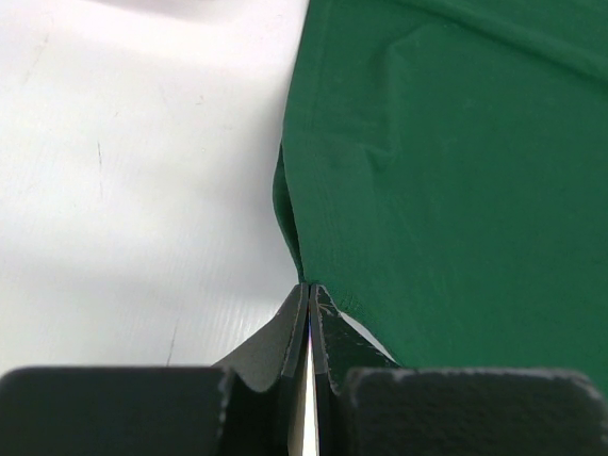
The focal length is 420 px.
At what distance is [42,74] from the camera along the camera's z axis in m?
0.339

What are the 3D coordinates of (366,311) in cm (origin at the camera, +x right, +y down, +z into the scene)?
(4.9, 6.8, 32.6)

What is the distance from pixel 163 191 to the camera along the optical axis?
329 mm

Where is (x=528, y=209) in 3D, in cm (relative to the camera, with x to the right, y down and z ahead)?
(19.5, -1.6, 35.5)

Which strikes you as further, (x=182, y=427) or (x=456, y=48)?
(x=456, y=48)

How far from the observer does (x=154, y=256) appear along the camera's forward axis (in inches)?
12.48

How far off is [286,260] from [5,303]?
0.209 m

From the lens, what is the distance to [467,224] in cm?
34.6

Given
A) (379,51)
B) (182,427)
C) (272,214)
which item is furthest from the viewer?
(379,51)

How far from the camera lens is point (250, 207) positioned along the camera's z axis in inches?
13.12

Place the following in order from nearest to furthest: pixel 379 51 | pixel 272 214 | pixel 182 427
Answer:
pixel 182 427
pixel 272 214
pixel 379 51

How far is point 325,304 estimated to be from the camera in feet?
0.386

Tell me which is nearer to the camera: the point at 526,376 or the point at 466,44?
the point at 526,376

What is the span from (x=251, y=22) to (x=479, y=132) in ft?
0.736

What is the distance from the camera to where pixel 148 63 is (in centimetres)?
35.1

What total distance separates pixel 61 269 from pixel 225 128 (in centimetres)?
16.7

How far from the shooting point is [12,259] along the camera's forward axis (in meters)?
0.305

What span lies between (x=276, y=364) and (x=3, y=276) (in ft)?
1.030

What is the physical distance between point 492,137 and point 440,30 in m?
0.112

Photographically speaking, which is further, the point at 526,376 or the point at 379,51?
the point at 379,51

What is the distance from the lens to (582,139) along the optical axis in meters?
0.375

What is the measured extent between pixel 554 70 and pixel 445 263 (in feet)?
0.725

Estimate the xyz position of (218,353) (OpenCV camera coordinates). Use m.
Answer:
(-0.066, 0.095, 0.306)
